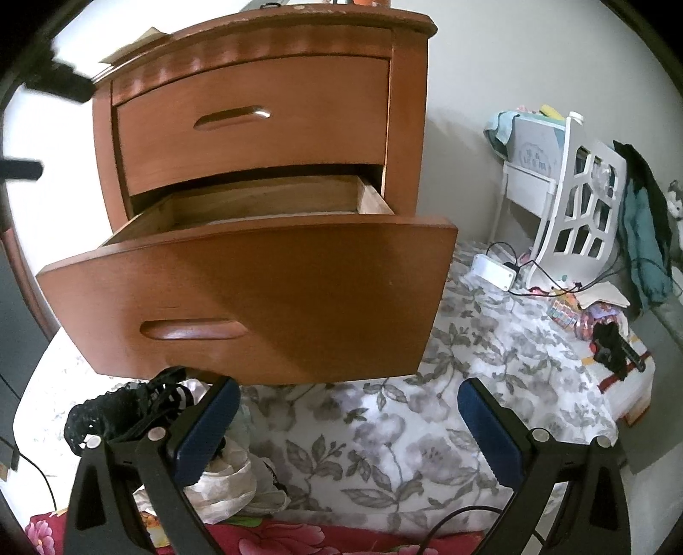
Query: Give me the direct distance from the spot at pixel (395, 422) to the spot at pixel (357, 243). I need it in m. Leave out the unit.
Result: 0.260
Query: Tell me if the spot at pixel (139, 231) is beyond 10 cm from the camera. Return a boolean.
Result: True
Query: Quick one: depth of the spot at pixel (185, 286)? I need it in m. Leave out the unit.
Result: 0.150
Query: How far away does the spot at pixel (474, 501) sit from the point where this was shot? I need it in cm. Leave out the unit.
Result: 21.5
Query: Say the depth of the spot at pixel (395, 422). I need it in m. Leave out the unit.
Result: 0.314
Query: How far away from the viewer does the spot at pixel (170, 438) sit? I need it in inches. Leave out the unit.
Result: 2.4
